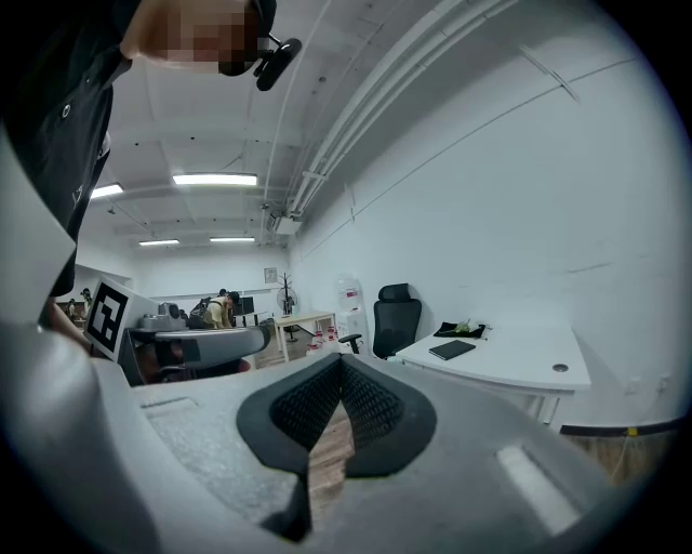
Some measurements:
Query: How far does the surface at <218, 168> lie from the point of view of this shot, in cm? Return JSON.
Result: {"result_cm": 230.1}
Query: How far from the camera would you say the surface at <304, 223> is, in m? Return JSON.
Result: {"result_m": 4.150}
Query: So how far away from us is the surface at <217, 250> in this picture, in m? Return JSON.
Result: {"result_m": 4.687}
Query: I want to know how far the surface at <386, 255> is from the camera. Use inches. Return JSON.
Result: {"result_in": 68.8}
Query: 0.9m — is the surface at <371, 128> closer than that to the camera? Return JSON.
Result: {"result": false}
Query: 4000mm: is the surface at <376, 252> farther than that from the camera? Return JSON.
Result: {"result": false}
